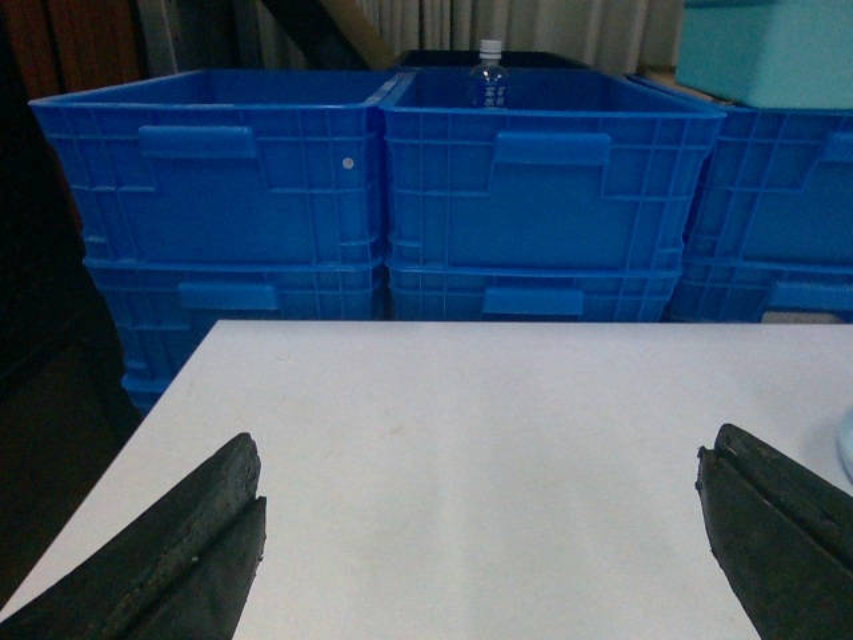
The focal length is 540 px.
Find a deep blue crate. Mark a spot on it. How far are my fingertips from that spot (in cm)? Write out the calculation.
Where the fingertips would meet: at (487, 453), depth ≈ 10.0 cm
Deep blue crate: at (203, 166), depth ≈ 49.9 cm
Ahead = object depth - fingertip depth = 49.9 - 10.0 = 39.9 cm
Right of the fingertips ≈ -23.0 cm
Down from the fingertips ≈ -17.7 cm
Total distance = √(ahead² + right² + down²) = √(39.9² + (-23.0)² + (-17.7)²) = 49.3 cm
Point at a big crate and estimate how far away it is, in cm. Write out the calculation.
Location: (424, 294)
Edges: (391, 291), (670, 299)
Size in pixels = √((670 - 391)² + (299 - 291)²) = 279 px
Actual size ≈ 30.0 cm
Depth = focal length × actual size / size in pixels = 540 × 30.0 / 279 = 58.1 cm
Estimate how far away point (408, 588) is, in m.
0.31
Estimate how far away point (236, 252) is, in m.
0.55
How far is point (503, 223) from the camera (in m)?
0.54
